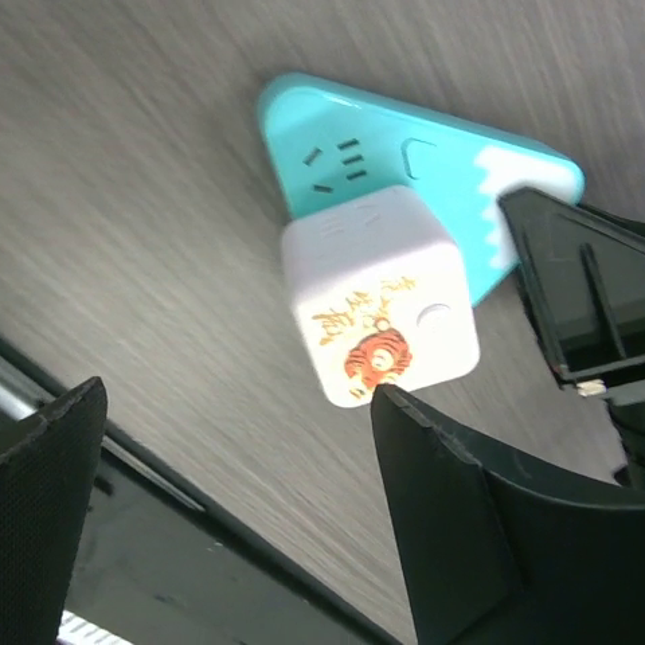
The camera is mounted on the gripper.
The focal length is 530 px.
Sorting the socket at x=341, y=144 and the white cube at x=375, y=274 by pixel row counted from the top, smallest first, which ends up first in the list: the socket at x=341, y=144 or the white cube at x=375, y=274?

the socket

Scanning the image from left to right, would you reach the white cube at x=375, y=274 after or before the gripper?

after

